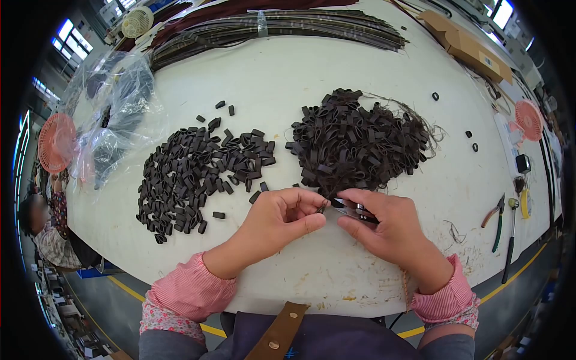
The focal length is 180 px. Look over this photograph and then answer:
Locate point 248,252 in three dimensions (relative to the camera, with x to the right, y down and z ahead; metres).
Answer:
(-0.054, 0.074, 0.194)

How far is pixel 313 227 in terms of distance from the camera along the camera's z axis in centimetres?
21.5

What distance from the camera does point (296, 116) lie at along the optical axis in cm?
31.5

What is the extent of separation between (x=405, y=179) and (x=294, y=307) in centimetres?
27.0

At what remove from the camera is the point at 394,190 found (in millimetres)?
277

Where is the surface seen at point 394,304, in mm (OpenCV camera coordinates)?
(166, 199, 231)

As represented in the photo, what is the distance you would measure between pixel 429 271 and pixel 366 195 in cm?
13.9

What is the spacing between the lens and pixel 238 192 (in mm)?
290

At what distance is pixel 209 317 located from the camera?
0.893 feet

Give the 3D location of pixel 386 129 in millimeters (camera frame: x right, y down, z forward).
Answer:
(144, -92, 261)

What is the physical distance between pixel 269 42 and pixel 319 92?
0.801 ft

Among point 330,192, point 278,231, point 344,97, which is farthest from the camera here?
point 344,97

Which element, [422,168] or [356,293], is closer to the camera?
[356,293]

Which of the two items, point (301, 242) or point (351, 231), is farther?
point (301, 242)

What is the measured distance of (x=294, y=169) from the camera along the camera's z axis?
290 millimetres

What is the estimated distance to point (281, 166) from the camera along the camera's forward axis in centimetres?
29.3

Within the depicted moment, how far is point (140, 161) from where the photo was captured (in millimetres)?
310

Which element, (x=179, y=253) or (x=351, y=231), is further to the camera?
(x=179, y=253)

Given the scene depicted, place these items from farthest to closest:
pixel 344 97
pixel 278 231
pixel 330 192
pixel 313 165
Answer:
pixel 344 97
pixel 313 165
pixel 330 192
pixel 278 231

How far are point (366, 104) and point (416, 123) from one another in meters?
0.102

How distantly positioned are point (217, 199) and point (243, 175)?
0.062 meters

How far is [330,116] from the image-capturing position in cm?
28.5

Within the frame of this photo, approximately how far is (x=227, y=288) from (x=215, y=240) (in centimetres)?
9.1
